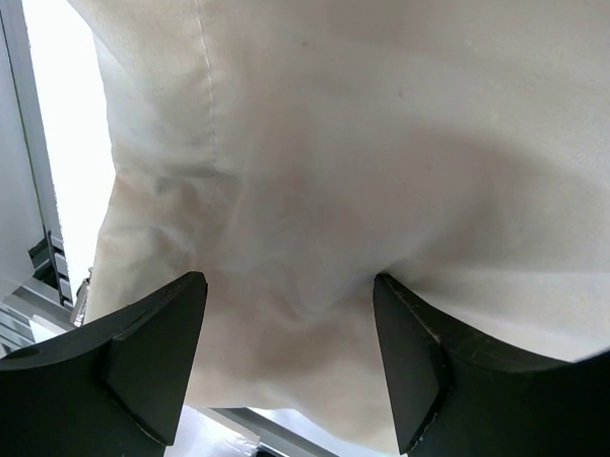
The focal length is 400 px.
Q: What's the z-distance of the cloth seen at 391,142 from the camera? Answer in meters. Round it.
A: around 0.11 meters
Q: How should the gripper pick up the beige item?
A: Pinch a raised fold gently between the two fingers and lift slowly so it doesn't snag or slip.
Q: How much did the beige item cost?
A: I can't tell from the photo what it cost.
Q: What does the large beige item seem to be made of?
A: It seems to be made of a soft woven or knit fabric.
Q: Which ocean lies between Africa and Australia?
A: The Indian Ocean lies between Africa and Australia.
